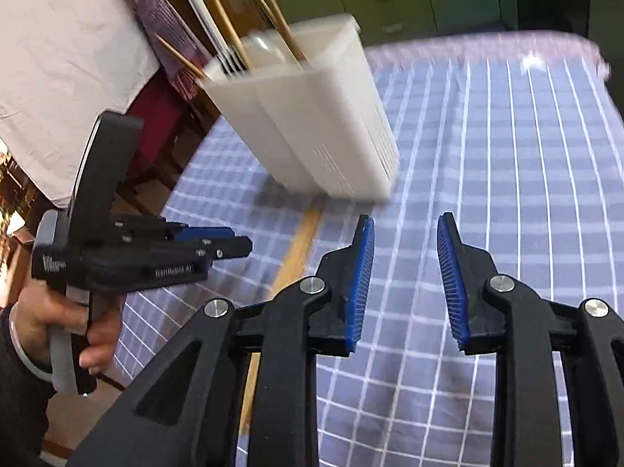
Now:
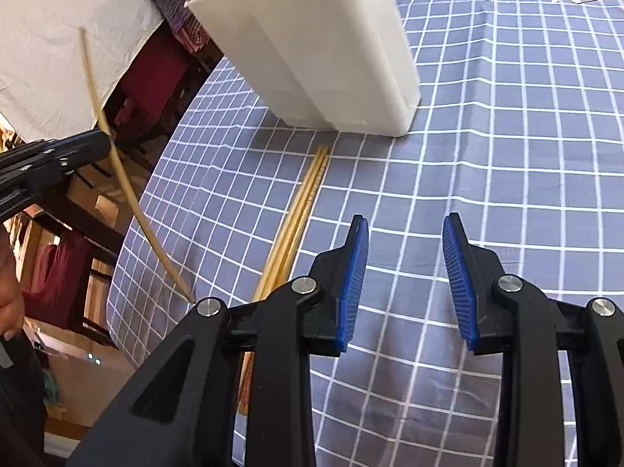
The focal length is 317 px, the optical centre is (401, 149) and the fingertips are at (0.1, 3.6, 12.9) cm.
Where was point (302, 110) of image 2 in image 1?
[299, 178]
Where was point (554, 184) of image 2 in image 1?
[512, 235]
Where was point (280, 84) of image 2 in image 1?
[279, 156]
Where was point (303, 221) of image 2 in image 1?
[299, 270]
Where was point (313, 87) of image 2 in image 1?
[309, 160]
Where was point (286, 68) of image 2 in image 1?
[286, 144]
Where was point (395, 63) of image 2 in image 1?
[377, 143]
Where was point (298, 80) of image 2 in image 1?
[296, 154]
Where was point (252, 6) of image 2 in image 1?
[260, 96]
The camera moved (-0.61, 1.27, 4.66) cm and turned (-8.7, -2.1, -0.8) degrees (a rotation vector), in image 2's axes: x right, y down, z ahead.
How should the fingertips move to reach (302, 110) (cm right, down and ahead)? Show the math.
Match in image 1: (299, 178)
Lens distortion: too large to triangulate
Depth by eye ≈ 25.8 cm
Right of the camera ≈ -8.4 cm
Down from the camera ≈ -3.3 cm
From the fingertips = (right, down, depth) - fingertips = (-8.4, -3.3, 25.8) - (0.1, 3.6, 12.9) = (-8.5, -6.9, 12.9) cm
Between the fingers? no
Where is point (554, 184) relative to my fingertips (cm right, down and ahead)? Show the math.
Match in image 1: (512, 235)
Lens distortion: too large to triangulate
Depth by eye ≈ 19.4 cm
Right of the camera ≈ 10.2 cm
Down from the camera ≈ 2.4 cm
From the fingertips = (right, down, depth) - fingertips = (10.2, 2.4, 19.4) - (0.1, 3.6, 12.9) = (10.1, -1.2, 6.5) cm
Between the fingers? no
